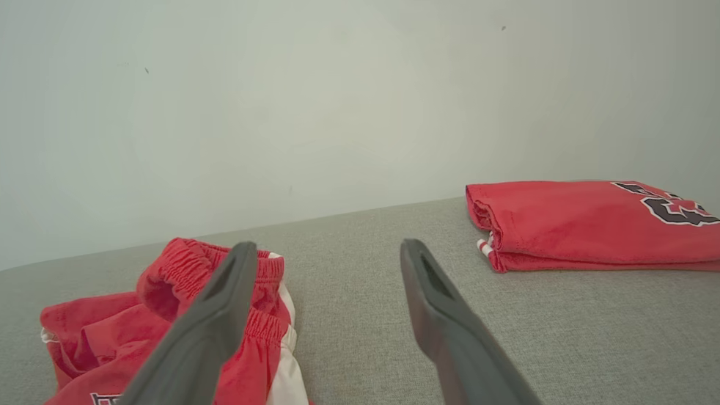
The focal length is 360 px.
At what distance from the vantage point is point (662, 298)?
26.7cm

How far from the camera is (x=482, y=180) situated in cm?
66.9

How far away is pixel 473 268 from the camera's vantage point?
1.075 feet

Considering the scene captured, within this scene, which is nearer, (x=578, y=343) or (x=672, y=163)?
(x=578, y=343)

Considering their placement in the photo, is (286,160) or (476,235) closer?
(476,235)

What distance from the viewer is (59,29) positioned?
58.2 centimetres

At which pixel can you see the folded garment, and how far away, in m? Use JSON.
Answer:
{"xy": [605, 224], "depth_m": 0.322}

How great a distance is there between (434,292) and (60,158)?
82.0 cm

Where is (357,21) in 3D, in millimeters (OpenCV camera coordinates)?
(-5, -279, 587)

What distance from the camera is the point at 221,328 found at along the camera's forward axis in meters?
0.08

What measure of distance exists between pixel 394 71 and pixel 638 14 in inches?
15.01

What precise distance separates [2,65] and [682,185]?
4.056ft

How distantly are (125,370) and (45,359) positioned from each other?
166 mm

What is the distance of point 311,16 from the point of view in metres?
0.58

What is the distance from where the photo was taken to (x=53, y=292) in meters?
0.40

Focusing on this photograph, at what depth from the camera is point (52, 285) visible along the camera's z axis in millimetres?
418

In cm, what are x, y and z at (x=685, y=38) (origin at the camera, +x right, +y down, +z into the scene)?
(51.2, -25.8, 59.5)

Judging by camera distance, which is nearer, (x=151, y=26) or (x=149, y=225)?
(x=151, y=26)
